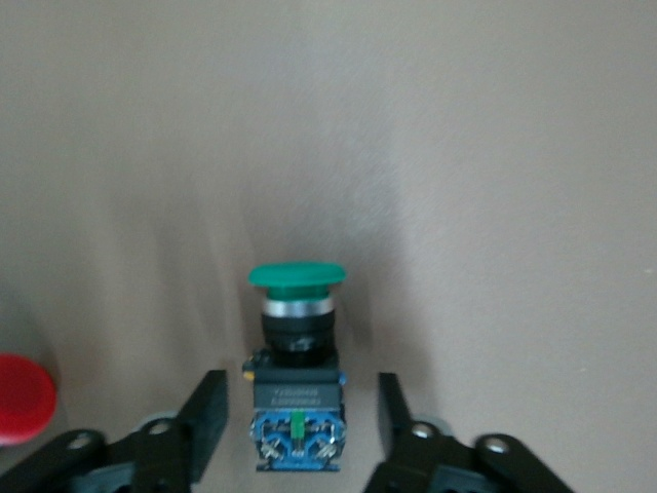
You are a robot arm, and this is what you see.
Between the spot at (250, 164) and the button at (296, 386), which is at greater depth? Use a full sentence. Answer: Looking at the spot at (250, 164) and the button at (296, 386), the one further back is the spot at (250, 164).
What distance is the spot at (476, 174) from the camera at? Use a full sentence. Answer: From the viewpoint of this photo, the spot at (476, 174) is 17.4 cm away.
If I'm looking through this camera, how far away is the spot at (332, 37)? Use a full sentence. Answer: In camera coordinates, the spot at (332, 37) has a depth of 17.5 cm.
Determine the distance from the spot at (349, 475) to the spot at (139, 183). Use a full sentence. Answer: The straight-line distance between the spot at (349, 475) and the spot at (139, 183) is 15.9 cm.
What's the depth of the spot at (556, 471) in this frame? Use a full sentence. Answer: The spot at (556, 471) has a depth from the camera of 17.2 cm.
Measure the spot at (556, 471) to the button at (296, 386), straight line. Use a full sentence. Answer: A string stretched from the spot at (556, 471) to the button at (296, 386) would measure 12.3 cm.
